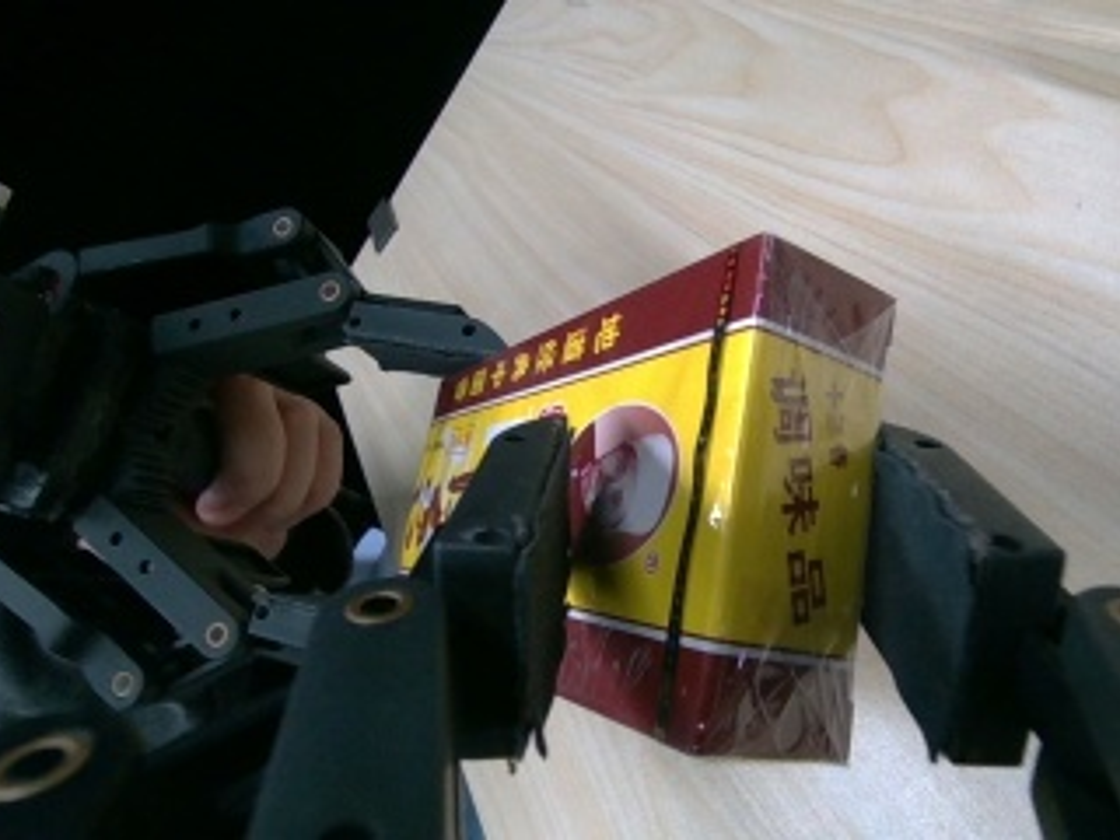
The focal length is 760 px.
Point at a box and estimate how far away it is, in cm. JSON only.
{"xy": [771, 509], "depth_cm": 8.1}
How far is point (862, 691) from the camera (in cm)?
16.8
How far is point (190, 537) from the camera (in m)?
0.173
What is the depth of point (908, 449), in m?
0.088
